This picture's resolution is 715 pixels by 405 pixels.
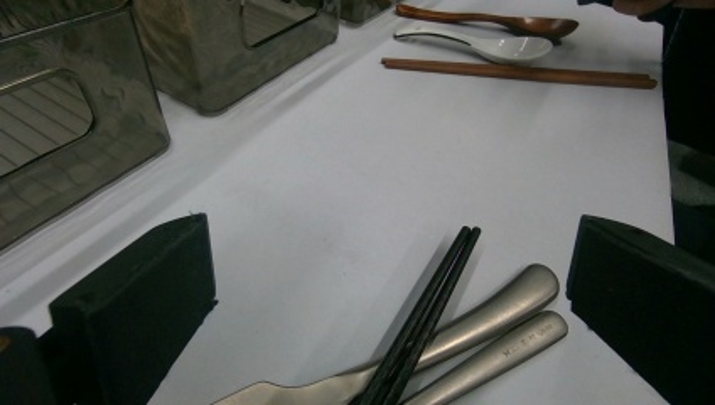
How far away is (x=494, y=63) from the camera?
1.056ft

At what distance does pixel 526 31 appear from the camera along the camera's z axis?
0.359 metres

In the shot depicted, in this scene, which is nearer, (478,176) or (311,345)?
(311,345)

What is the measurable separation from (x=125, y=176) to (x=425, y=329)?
6.48 inches

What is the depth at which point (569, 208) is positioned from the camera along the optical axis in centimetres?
21.4

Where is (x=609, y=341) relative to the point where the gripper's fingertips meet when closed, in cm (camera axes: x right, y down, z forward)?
(4.2, 2.1, -3.9)

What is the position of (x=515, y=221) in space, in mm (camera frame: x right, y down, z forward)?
(87, 11, 201)

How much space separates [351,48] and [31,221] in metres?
0.245

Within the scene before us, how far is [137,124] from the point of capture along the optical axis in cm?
17.8

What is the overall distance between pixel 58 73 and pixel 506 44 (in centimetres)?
32.3

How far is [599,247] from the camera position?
7.4cm

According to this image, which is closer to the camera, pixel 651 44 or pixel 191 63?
pixel 191 63

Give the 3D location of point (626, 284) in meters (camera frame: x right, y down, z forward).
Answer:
(0.051, 0.016, 0.069)

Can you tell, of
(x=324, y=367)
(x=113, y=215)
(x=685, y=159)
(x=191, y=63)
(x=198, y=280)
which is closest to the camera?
(x=198, y=280)

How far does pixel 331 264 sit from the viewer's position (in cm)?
16.9

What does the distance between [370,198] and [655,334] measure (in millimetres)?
144

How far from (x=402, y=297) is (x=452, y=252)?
31 mm

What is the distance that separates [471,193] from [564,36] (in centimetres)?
26.6

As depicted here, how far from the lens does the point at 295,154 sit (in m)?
0.214

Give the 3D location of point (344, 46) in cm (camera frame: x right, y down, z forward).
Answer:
(-1.1, -13.2, 30.9)

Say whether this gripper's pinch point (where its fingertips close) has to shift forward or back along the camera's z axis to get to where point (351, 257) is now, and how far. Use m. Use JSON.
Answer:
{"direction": "forward", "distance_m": 0.060}

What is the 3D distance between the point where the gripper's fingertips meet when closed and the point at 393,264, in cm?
6.4

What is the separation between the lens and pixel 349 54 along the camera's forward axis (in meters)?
0.300

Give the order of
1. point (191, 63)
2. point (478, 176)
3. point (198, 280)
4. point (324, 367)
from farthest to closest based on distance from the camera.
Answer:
point (478, 176) > point (191, 63) > point (324, 367) > point (198, 280)

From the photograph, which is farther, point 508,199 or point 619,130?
point 619,130

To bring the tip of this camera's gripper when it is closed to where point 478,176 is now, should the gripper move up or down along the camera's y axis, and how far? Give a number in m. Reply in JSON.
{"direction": "up", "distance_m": 0.023}

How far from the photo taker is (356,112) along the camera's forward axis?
249mm
